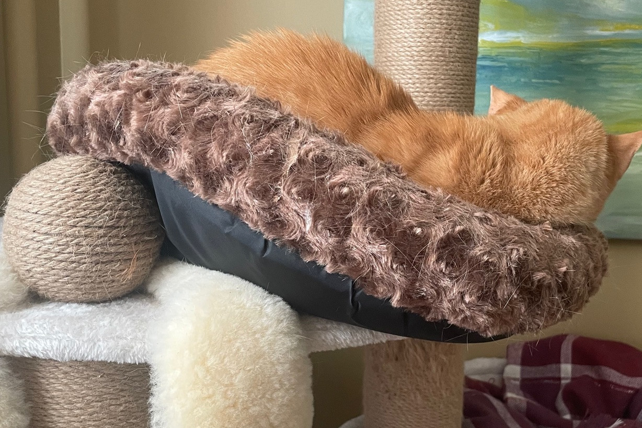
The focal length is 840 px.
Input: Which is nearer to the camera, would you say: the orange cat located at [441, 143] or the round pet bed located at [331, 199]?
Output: The round pet bed.
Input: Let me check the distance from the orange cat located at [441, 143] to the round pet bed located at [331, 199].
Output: 5.4 inches.
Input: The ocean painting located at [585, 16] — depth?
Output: 47.8 inches.
